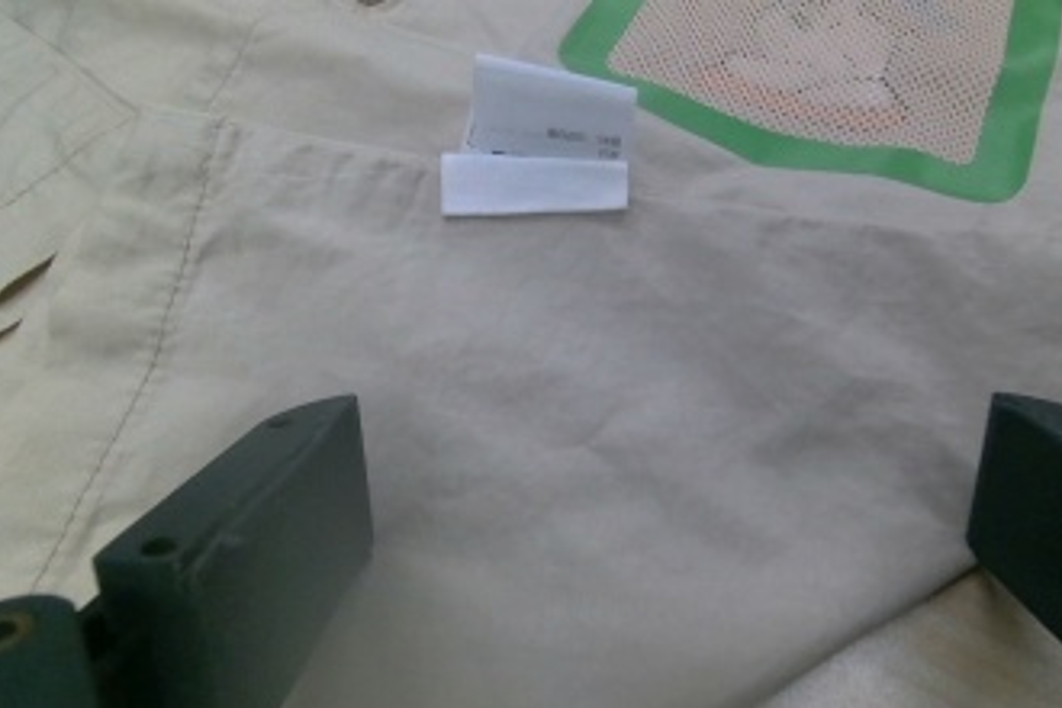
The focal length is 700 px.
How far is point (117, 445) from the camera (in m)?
0.103
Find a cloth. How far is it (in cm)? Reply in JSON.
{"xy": [677, 381], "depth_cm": 10.6}
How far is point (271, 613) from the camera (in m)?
0.067
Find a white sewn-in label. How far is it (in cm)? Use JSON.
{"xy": [548, 114], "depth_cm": 11.5}
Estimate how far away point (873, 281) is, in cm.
11.3
